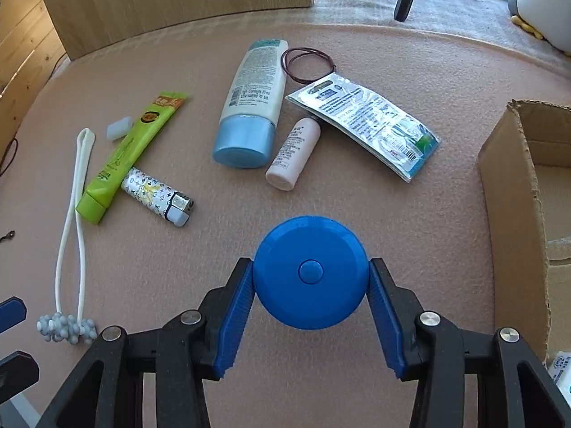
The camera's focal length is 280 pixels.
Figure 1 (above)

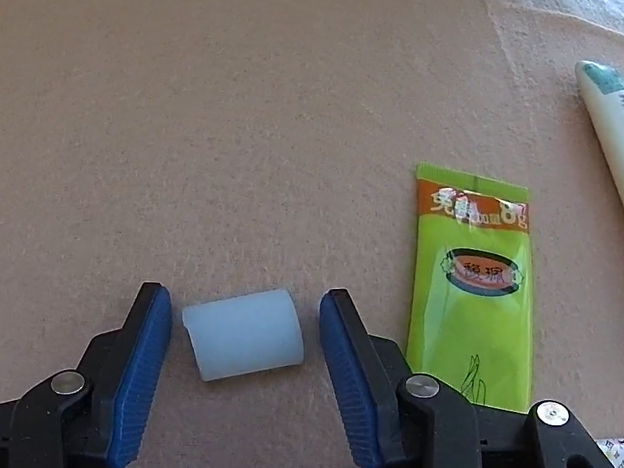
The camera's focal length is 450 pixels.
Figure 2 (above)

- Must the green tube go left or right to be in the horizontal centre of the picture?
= left
